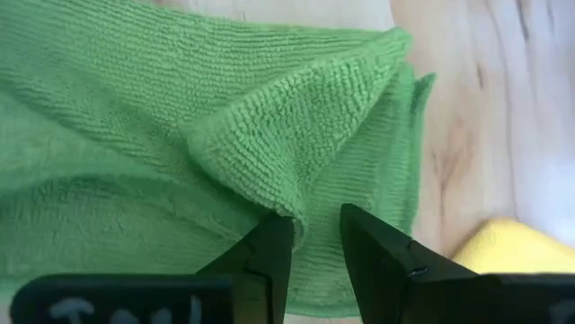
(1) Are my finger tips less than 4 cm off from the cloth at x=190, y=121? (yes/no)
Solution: no
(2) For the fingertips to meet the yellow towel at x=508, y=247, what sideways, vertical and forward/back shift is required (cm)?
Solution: 10.2 cm to the right, then 3.7 cm down, then 2.9 cm forward
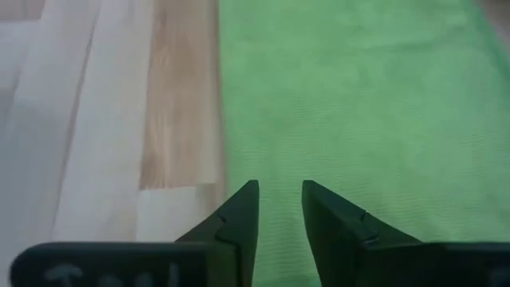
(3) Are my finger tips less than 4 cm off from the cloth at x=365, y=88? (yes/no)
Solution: no
